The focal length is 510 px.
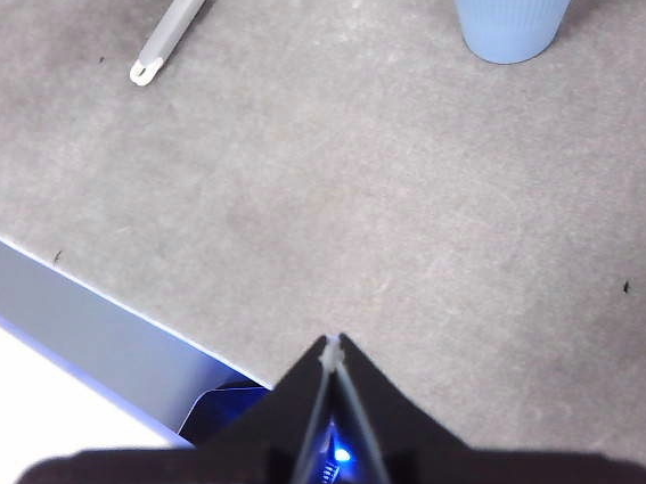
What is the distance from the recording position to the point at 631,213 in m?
0.27

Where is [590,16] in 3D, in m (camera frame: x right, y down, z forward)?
(0.161, -0.136, 0.309)

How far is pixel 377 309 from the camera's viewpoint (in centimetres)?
29.0

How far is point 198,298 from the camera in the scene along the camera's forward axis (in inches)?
12.69

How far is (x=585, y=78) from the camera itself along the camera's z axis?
0.979ft

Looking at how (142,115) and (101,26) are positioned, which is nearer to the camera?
(142,115)

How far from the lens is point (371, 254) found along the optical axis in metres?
0.30

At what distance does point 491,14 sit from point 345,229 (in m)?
0.14

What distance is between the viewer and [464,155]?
0.996ft

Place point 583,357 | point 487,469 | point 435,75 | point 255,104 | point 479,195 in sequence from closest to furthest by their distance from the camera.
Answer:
point 487,469 < point 583,357 < point 479,195 < point 435,75 < point 255,104

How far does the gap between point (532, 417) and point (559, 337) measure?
4.3 centimetres

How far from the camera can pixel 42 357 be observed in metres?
0.34

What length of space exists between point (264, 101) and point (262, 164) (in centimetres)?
4.7

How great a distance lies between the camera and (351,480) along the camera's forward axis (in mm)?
100

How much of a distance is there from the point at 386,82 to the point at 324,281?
0.448 feet

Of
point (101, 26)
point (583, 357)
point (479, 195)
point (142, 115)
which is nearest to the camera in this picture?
point (583, 357)

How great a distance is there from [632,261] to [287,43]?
0.845 ft

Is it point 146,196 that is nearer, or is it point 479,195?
point 479,195

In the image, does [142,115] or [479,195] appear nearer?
[479,195]

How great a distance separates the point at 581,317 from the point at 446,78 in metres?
0.16

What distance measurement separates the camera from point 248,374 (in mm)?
299

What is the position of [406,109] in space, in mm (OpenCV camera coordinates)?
(52, -83, 323)

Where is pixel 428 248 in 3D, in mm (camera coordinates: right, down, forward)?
(61, 4, 293)
